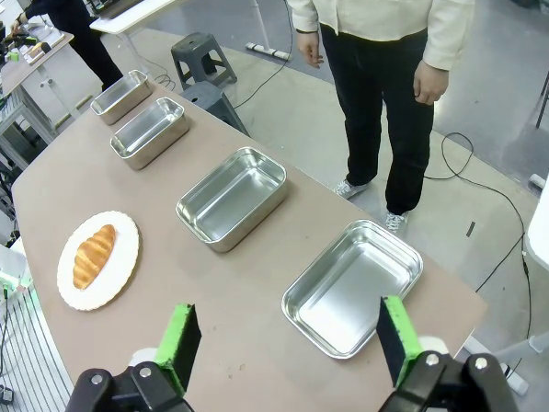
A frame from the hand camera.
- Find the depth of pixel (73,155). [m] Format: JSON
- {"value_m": 0.855}
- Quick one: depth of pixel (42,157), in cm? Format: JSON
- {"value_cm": 91.1}
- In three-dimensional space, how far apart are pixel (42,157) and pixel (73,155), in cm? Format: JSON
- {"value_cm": 18.2}
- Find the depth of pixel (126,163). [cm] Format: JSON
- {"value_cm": 71.1}
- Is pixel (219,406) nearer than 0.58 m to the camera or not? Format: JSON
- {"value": true}
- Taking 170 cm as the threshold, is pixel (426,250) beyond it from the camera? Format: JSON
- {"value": false}
